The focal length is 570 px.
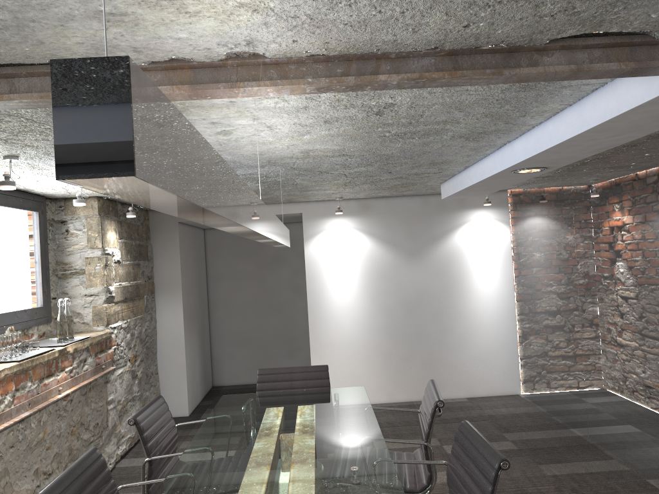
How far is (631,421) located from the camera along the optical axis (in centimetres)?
386

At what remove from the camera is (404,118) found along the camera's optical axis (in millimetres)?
2570

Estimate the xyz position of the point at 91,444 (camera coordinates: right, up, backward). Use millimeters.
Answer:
(-1713, -1417, -4100)

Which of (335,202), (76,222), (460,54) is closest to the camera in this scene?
(460,54)

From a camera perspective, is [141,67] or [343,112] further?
[343,112]

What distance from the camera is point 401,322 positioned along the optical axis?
5.97m

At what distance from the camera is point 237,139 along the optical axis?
279 cm

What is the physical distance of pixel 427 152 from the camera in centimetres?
349

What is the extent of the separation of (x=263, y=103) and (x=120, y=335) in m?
3.29

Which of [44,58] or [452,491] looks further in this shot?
[452,491]

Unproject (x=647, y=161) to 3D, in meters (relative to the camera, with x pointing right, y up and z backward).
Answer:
(1.95, 0.53, -3.49)

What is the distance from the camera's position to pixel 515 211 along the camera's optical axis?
19.1 feet

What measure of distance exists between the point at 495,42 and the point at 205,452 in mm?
2037

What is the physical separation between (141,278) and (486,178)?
3.42 meters

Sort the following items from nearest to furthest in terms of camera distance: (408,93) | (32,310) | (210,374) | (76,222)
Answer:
(408,93)
(32,310)
(76,222)
(210,374)

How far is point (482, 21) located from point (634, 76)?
630mm

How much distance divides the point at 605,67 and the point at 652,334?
2430 mm

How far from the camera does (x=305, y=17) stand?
56.5 inches

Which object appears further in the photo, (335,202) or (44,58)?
(335,202)

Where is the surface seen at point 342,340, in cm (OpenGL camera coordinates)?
(13, -98, -595)

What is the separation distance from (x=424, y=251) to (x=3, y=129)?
4359 mm

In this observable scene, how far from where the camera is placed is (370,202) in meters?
5.99

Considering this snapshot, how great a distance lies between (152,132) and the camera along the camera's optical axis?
591 millimetres
